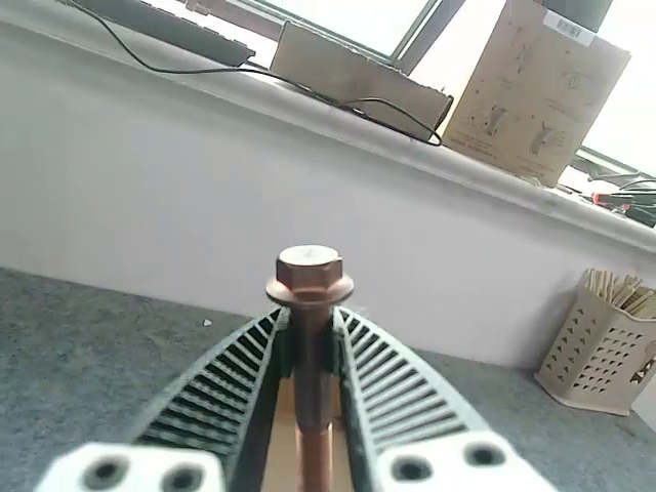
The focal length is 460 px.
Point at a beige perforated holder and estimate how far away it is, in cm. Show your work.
Pixel: (600, 361)
Endpoints: (577, 407), (625, 313)
Span in the image = √((625 - 577)² + (407 - 313)²) = 106 px
True span ≈ 13.4 cm
Depth = focal length · true span / span in the image = 460 · 13.4 / 106 = 58.2 cm
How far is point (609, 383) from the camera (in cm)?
62.3
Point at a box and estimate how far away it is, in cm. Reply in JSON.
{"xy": [545, 76], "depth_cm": 51.9}
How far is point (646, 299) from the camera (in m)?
0.593
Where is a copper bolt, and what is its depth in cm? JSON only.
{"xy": [311, 282], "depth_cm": 11.5}
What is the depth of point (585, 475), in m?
0.470
